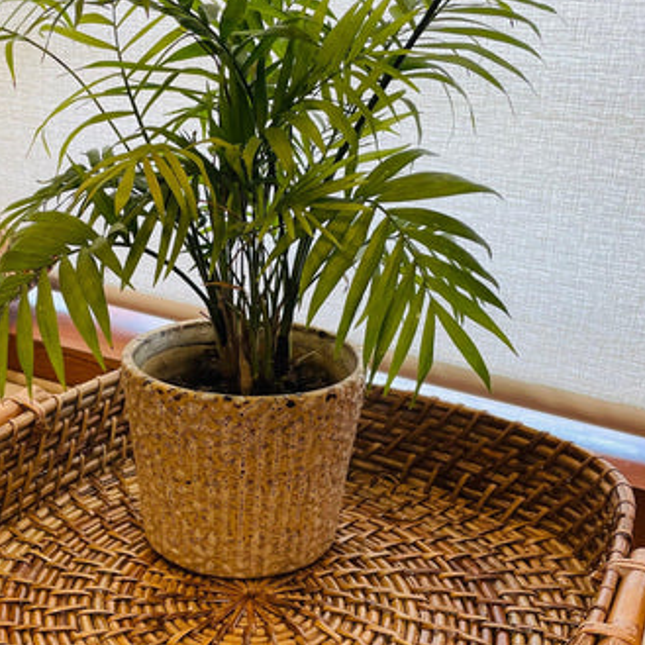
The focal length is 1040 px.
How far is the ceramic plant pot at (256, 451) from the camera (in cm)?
74.0
